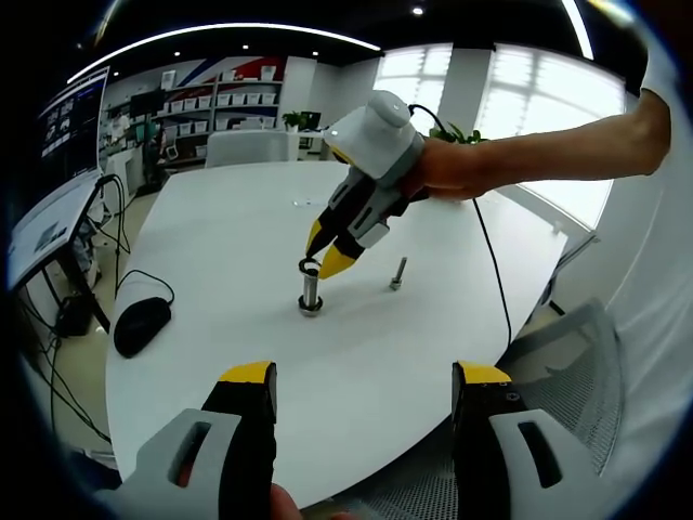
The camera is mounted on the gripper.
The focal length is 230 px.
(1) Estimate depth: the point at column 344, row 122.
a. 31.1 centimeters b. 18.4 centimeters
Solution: b
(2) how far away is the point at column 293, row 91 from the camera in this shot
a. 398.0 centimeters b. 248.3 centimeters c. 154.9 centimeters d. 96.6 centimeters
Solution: a
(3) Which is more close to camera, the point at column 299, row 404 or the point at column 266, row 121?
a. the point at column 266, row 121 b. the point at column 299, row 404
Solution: b
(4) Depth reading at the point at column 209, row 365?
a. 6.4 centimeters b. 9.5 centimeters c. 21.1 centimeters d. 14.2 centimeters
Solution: c
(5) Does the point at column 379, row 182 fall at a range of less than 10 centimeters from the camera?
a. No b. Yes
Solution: a
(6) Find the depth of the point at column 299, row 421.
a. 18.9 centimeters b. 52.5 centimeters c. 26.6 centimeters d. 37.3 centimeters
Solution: a
